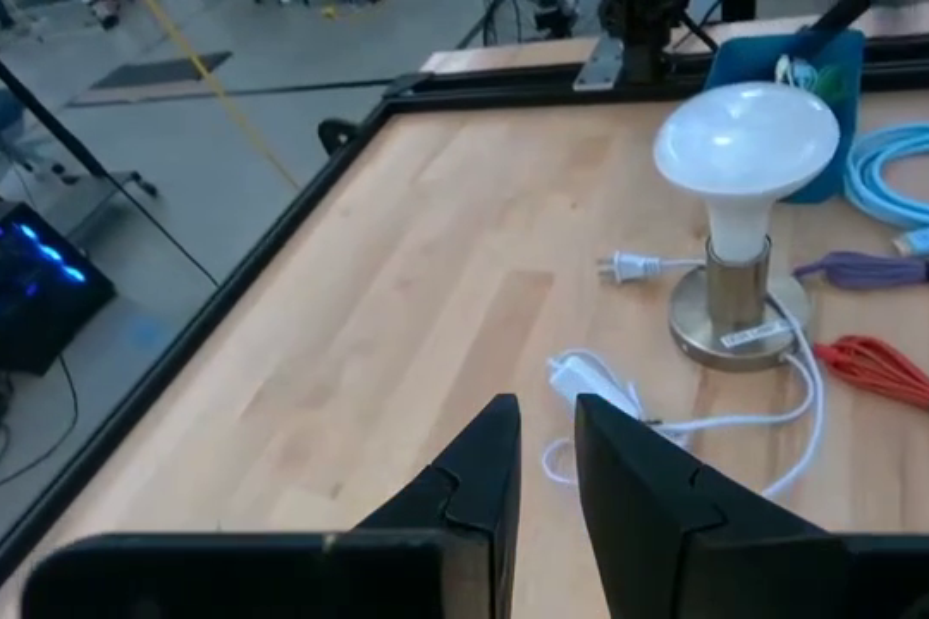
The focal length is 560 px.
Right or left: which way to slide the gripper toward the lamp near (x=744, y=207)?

right

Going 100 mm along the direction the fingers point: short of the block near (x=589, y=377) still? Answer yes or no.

yes

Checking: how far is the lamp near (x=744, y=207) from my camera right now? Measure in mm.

305 mm

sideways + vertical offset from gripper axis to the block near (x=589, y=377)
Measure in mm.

right: 53 mm, down: 108 mm

